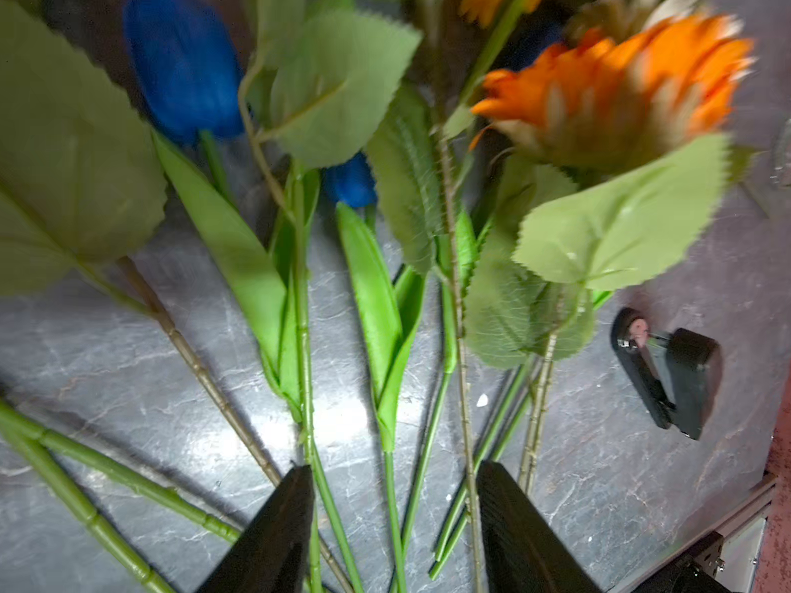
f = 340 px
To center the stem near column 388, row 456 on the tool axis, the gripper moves 4 millimeters to the left and 70 millimeters down.
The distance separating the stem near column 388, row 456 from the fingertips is 94 millimeters.
